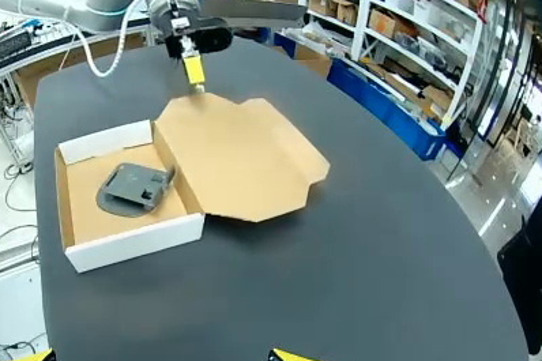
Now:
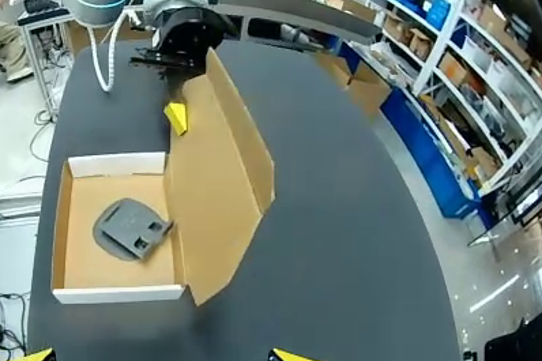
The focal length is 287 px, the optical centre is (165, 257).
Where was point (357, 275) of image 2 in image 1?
[362, 184]
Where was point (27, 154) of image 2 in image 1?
[4, 208]
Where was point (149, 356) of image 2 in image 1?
[191, 299]
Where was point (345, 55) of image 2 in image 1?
[281, 43]
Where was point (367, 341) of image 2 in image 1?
[397, 235]
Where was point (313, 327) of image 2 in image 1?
[344, 232]
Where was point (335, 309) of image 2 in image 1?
[356, 214]
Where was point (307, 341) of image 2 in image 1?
[344, 245]
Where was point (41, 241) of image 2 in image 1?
[43, 225]
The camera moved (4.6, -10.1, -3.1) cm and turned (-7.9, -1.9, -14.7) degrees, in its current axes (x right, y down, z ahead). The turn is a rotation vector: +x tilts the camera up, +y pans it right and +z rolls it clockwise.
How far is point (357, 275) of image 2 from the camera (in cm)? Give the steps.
In image 1: (362, 184)
Lens distortion: too large to triangulate
Depth by eye ≈ 35.0 cm
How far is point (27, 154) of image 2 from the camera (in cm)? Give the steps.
In image 1: (4, 208)
Lens distortion: too large to triangulate
Depth by eye ≈ 144.5 cm
